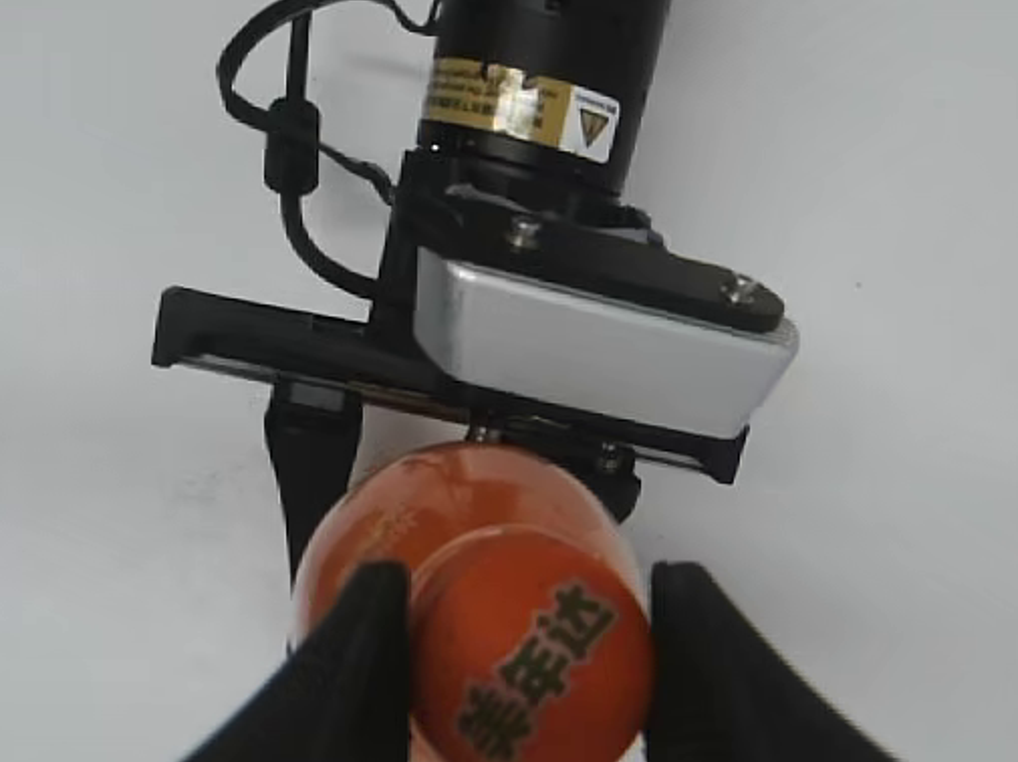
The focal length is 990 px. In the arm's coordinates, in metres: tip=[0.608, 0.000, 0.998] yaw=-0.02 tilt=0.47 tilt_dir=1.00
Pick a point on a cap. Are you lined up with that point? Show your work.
Cap: pixel (537, 666)
Where the gripper would land: (532, 645)
Gap right in the picture ≈ -0.003 m
Gap up in the picture ≈ 0.001 m
Picture right, in the arm's axes = (cos(yaw), sin(yaw)) = (cos(-0.02), sin(-0.02)) = (1.000, -0.020)
Picture up, in the arm's axes = (-sin(yaw), cos(yaw)) = (0.020, 1.000)
Move = gap right × picture right + gap up × picture up = -0.003 × (1.000, -0.020) + 0.001 × (0.020, 1.000) = (-0.003, 0.001) m
Target = tip + move = (0.608, 0.000) + (-0.003, 0.001) = (0.605, 0.001) m
Distance to move = √((-0.003)² + 0.001²) = 0.003 m
Lined up (within 0.02 m)? 0.003 < 0.02, so yes
